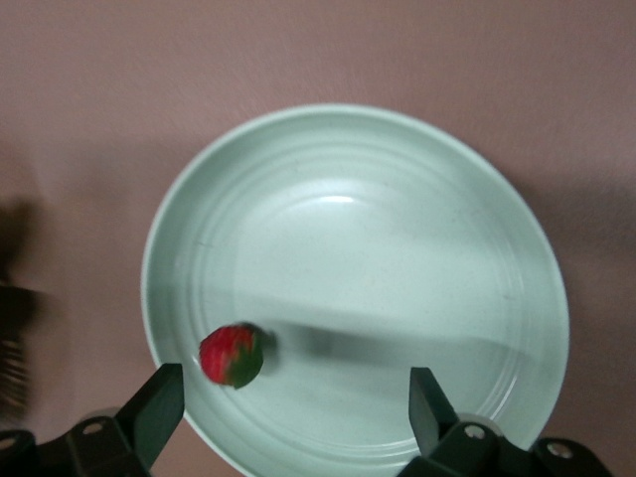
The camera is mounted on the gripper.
To reach the pale mint-green plate located at (341, 228), which way would the red strawberry located at (231, 353) need to slide across the image, right or left?
A. right B. left
A
To be placed on the red strawberry located at (231, 353), does the pale mint-green plate located at (341, 228) have to go down or up in the frame?
A. up B. down
B
